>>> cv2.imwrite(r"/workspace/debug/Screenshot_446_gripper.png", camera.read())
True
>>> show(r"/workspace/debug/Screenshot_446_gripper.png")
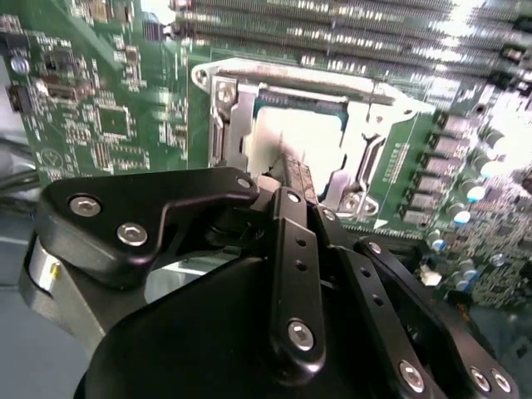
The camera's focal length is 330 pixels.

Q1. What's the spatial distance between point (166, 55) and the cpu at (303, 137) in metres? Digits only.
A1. 0.072

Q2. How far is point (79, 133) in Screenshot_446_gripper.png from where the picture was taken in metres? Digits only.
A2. 0.174

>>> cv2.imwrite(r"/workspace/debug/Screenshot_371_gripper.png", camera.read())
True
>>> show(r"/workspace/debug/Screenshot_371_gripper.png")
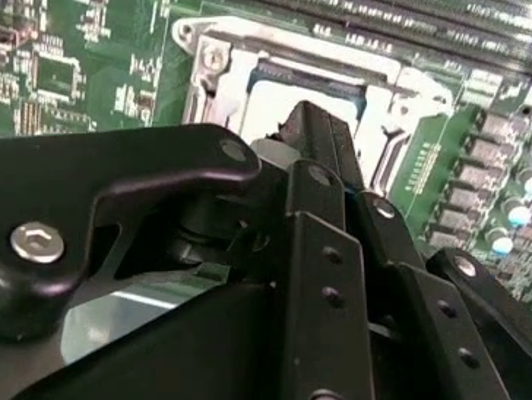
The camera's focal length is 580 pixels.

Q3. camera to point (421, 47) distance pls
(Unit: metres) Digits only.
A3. 0.197

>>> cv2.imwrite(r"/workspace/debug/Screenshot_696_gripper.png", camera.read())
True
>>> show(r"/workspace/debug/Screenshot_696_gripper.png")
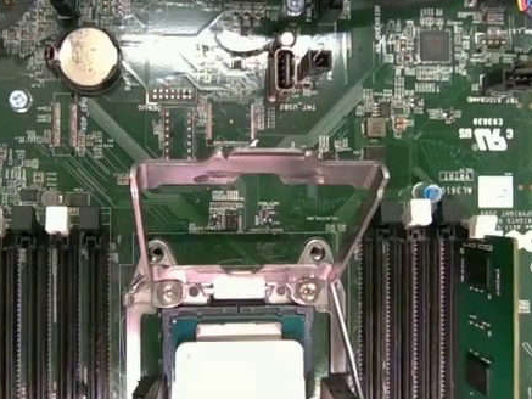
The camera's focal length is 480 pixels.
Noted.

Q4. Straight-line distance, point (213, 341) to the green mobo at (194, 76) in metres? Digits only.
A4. 0.091

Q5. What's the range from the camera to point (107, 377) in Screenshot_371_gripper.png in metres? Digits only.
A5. 0.067

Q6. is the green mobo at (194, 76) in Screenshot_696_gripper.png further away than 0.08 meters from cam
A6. Yes

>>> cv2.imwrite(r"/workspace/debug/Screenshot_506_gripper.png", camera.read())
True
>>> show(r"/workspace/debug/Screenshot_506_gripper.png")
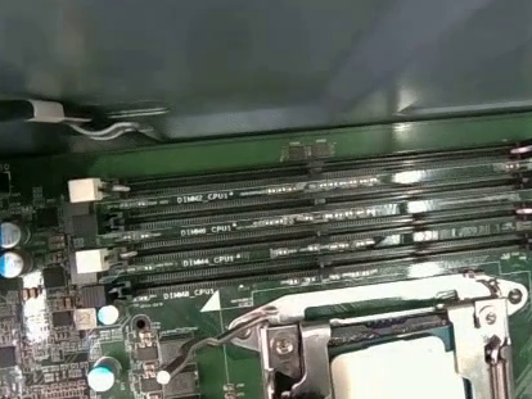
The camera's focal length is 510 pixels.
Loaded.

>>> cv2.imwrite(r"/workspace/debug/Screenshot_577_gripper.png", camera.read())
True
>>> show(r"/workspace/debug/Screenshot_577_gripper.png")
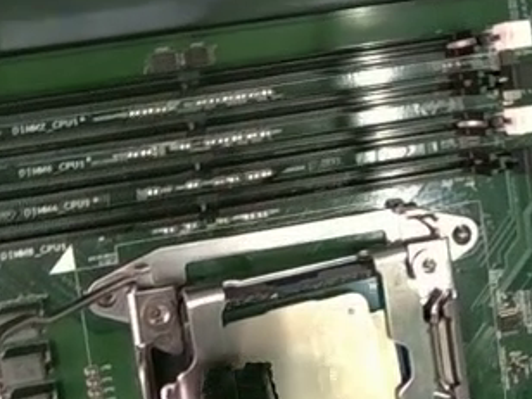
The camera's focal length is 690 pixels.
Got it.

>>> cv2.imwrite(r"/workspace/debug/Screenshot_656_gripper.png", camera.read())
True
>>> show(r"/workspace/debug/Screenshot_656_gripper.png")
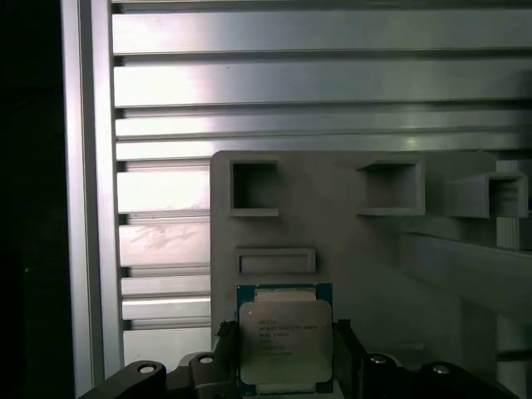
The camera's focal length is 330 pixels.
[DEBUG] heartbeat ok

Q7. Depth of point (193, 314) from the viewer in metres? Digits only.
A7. 0.247

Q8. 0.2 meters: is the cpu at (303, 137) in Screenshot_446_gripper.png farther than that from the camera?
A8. No

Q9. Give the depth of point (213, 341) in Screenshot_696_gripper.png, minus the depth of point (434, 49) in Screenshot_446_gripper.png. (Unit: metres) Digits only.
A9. 0.026

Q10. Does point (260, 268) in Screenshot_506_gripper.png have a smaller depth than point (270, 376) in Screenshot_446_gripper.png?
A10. No

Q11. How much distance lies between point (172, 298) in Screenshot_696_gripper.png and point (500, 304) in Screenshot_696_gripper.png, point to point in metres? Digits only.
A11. 0.103

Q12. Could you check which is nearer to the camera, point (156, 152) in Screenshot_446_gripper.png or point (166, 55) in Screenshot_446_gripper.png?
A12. point (166, 55) in Screenshot_446_gripper.png

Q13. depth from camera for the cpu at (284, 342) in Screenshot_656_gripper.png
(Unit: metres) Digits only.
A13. 0.150

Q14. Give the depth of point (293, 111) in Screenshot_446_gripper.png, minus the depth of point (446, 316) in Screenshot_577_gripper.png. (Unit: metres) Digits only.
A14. -0.038

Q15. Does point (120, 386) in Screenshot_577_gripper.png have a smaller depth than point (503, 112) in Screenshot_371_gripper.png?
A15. Yes

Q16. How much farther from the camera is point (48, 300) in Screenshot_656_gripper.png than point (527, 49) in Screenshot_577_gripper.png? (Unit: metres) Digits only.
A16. 0.882

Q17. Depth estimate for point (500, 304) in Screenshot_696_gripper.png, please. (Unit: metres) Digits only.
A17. 0.154

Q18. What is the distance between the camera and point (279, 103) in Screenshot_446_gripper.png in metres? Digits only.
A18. 0.149

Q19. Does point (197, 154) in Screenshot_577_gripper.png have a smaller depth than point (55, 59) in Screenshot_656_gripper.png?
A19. Yes

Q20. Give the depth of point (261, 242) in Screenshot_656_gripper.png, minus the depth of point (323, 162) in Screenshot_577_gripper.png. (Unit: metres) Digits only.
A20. 0.063

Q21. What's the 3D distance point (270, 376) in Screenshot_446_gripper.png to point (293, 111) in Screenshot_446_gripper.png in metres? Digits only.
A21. 0.113

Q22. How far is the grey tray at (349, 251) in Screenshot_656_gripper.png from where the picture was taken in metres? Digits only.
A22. 0.245

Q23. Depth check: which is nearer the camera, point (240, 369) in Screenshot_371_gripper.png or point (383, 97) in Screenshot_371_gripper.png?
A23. point (240, 369) in Screenshot_371_gripper.png

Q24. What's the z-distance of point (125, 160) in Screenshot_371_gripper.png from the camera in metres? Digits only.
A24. 0.096

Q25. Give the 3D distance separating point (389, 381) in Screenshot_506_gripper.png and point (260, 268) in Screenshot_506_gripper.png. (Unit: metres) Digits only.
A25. 0.056

